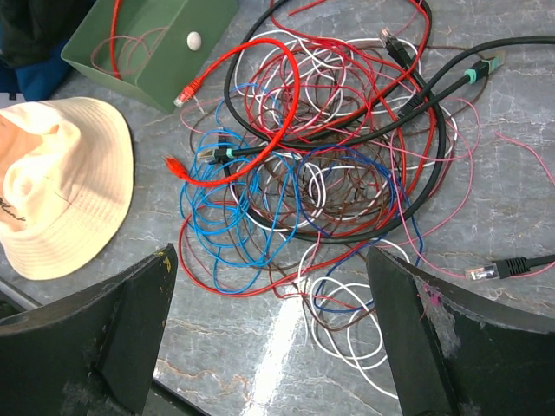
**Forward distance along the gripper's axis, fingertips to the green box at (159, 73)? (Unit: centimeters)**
Projected onto the approach axis, the distance from the fingertips to the green box at (159, 73) comes to 31.0 cm.

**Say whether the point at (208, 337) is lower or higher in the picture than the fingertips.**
In the picture, the point at (208, 337) appears lower than the fingertips.

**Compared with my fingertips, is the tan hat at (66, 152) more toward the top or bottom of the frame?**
The tan hat at (66, 152) is nearer the top of the frame than the fingertips.

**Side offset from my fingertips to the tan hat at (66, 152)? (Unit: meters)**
To line the gripper up with the tan hat at (66, 152), it needs to move 0.240 m left.

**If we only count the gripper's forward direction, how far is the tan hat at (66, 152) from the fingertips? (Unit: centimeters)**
For the fingertips to be even with the tan hat at (66, 152), the arm must advance 22.4 cm.

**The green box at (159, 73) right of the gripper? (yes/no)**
No

